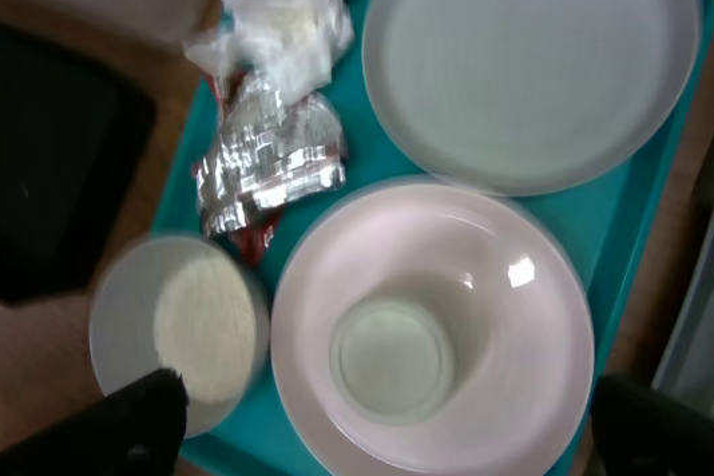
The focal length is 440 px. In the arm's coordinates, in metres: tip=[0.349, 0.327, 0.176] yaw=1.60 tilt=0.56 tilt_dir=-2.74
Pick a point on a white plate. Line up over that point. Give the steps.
White plate: at (523, 83)
Where the gripper would land: (435, 338)
Gap right in the image ~ 0.044 m
Gap up in the image ~ 0.143 m
Image right, in the arm's axes = (cos(yaw), sin(yaw)) = (cos(1.60), sin(1.60)) = (-0.029, 1.000)
Image up, in the arm's axes = (-sin(yaw), cos(yaw)) = (-1.000, -0.029)
Move = gap right * image right + gap up * image up = 0.044 * (-0.029, 1.000) + 0.143 * (-1.000, -0.029) = (-0.144, 0.040) m
Goal = tip + move = (0.349, 0.327) + (-0.144, 0.040) = (0.205, 0.367) m
Distance to move = sqrt((-0.144)**2 + 0.040**2) = 0.149 m
Lined up already (within 0.02 m)? 0.149 >= 0.02, so no
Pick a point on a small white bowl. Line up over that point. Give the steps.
Small white bowl: at (126, 360)
Where the gripper would land: (435, 338)
Gap right in the image ~ -0.216 m
Gap up in the image ~ -0.034 m
Image right, in the arm's axes = (cos(yaw), sin(yaw)) = (cos(1.60), sin(1.60)) = (-0.029, 1.000)
Image up, in the arm's axes = (-sin(yaw), cos(yaw)) = (-1.000, -0.029)
Move = gap right * image right + gap up * image up = -0.216 * (-0.029, 1.000) + (-0.034) * (-1.000, -0.029) = (0.040, -0.215) m
Goal = tip + move = (0.349, 0.327) + (0.040, -0.215) = (0.389, 0.112) m
Distance to move = sqrt(0.040**2 + (-0.215)**2) = 0.219 m
Lined up already (within 0.02 m)? 0.219 >= 0.02, so no
